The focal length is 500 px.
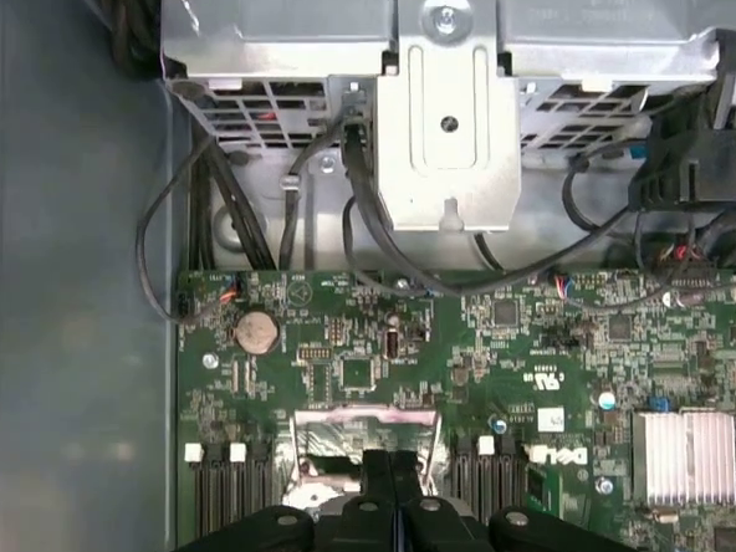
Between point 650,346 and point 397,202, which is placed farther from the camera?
point 650,346

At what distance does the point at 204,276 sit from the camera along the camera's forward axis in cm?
24.2

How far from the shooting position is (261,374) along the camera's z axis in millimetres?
241

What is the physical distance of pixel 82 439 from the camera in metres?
0.156

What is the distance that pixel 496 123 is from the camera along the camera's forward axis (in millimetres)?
167

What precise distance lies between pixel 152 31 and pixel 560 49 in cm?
14.2

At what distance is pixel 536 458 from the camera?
0.739 feet

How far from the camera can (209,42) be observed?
0.166m

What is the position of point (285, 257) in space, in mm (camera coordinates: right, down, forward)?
(-43, -9, 255)

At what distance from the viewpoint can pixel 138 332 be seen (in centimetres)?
20.1

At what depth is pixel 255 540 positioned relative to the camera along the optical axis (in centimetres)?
9.4

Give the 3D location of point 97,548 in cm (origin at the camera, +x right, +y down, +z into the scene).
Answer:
(-9.4, 9.5, 16.6)

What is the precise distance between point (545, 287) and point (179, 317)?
18.0 centimetres

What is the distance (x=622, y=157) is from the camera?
26.5 cm

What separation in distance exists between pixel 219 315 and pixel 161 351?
32 millimetres

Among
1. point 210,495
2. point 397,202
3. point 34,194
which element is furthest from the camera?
point 210,495

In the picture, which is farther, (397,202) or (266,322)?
(266,322)

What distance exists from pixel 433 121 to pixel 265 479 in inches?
7.12

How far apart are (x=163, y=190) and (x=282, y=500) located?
153 millimetres

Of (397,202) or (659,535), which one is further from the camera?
(659,535)

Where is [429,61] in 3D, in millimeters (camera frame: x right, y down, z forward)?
(21, -72, 167)

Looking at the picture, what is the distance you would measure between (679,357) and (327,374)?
17.7cm

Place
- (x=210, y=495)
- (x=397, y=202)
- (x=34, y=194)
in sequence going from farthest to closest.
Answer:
(x=210, y=495)
(x=397, y=202)
(x=34, y=194)
